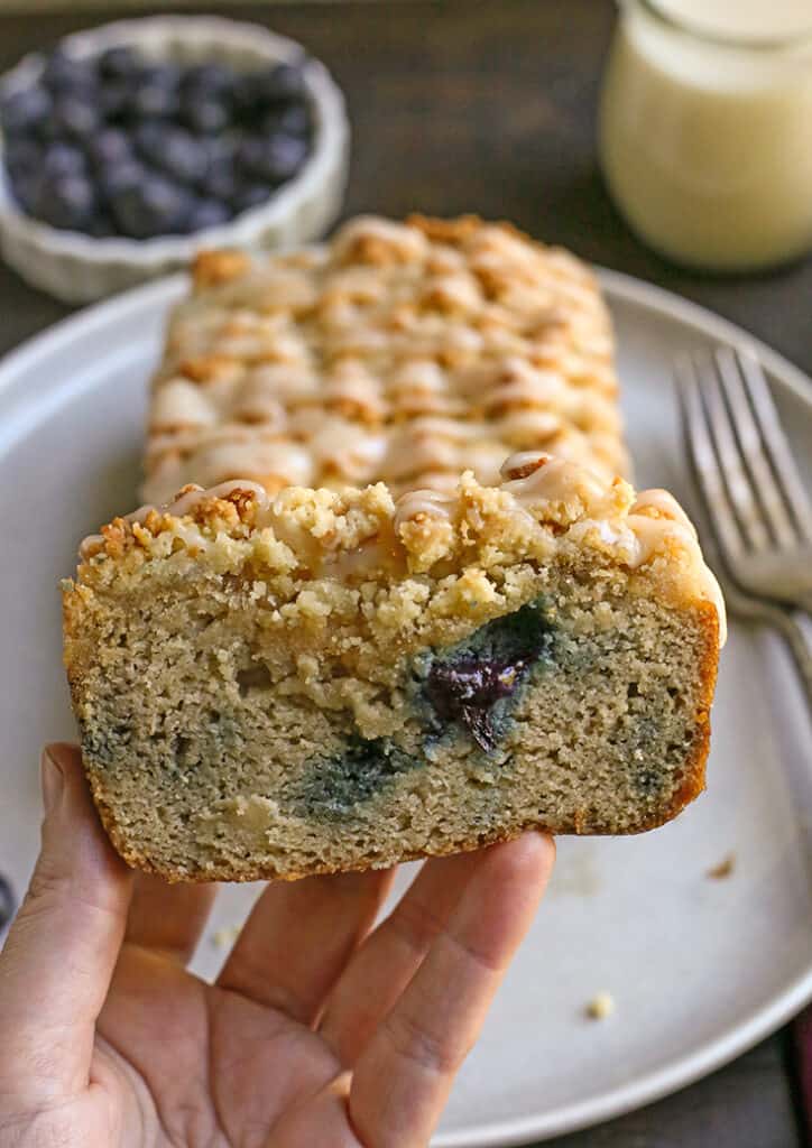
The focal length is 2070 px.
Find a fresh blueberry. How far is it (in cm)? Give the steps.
Position in the image: (150, 207)
Edge pixels: (112, 213), (187, 203)
Span in the image = √((187 - 112)² + (213 - 203)²) = 76 px
Physical span ≈ 1.8 cm
Depth = focal length × physical span / span in the image = 2070 × 1.8 / 76 = 49.0 cm
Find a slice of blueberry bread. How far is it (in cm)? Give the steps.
Position in the image: (389, 669)
Edge pixels: (73, 697), (720, 637)
Span in the image = √((720 - 73)² + (697 - 637)²) = 650 px
Physical span ≈ 9.5 cm
Depth = focal length × physical span / span in the image = 2070 × 9.5 / 650 = 30.3 cm
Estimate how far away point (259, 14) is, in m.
0.584
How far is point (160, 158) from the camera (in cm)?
49.0
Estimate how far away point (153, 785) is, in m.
0.310
